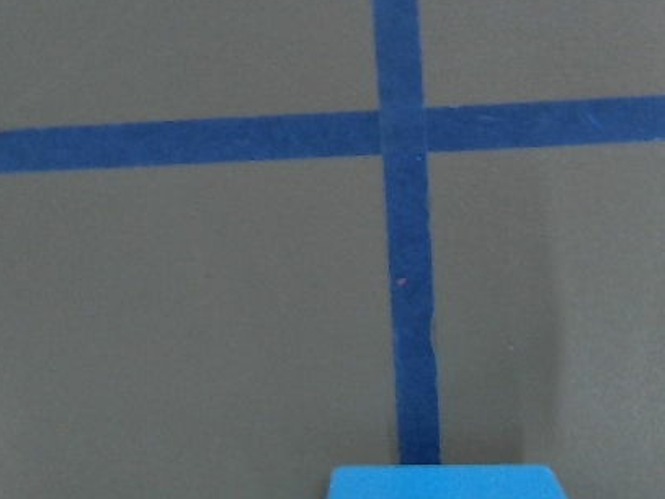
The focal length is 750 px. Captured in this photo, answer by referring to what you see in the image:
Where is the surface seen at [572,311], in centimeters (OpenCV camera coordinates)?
(5.5, 1.4, 17.0)

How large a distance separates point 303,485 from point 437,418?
0.119 ft

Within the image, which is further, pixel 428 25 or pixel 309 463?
pixel 309 463

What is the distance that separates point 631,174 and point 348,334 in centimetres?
7.3

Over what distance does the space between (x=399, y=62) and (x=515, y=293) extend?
5.8 cm

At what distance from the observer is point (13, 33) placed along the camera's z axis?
17.2 centimetres

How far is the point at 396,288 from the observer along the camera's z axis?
6.81 inches

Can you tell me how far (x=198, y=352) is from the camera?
181mm

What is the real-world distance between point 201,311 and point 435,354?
0.055 meters

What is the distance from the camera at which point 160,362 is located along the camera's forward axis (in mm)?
182

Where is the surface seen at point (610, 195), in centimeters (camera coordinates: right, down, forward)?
(6.2, -1.2, 16.4)

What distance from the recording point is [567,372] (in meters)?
0.172

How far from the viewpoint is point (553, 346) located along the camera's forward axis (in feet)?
0.562

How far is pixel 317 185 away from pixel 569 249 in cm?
5.9

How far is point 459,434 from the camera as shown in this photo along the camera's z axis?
0.178 metres

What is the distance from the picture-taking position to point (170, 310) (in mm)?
180

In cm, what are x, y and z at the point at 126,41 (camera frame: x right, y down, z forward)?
(-4.6, -4.7, 17.0)

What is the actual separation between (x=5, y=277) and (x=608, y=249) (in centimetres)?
14.0

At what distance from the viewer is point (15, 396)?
188 mm

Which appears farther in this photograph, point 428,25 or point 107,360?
point 107,360
